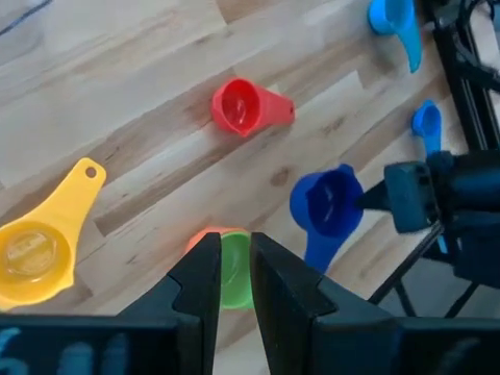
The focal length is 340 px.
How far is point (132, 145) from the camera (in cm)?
35.7
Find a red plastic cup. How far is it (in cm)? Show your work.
Position in the image: (249, 108)
Opposite edges: (241, 135), (262, 87)
Size in pixels = sqrt((262 - 241)^2 + (135 - 87)^2) = 52 px
Real size: about 6.3 cm
Depth = focal length * real size / size in pixels = 340 * 6.3 / 52 = 41.2 cm
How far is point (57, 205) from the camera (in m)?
0.291
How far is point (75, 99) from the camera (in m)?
0.330
